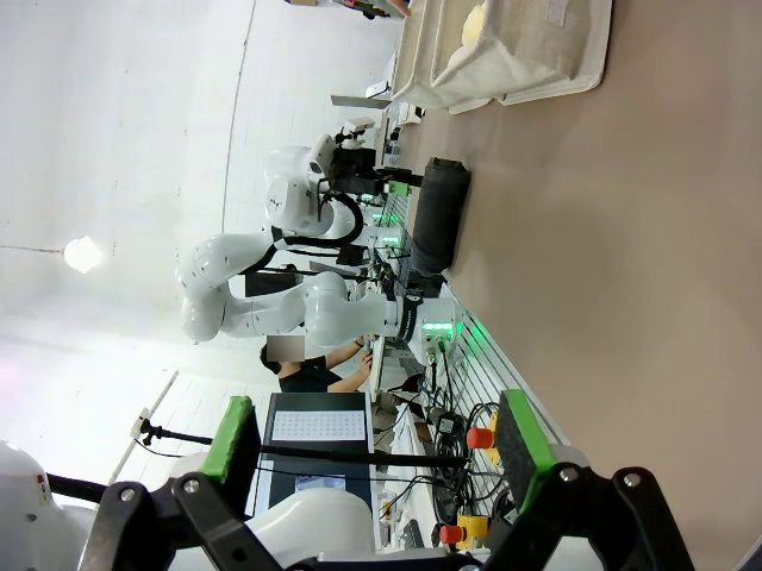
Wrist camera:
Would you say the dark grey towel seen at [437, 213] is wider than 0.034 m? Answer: yep
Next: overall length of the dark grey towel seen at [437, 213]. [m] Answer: 0.215
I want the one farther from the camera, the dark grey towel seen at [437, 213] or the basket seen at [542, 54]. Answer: dark grey towel
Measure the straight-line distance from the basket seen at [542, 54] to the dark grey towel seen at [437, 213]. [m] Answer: 0.401
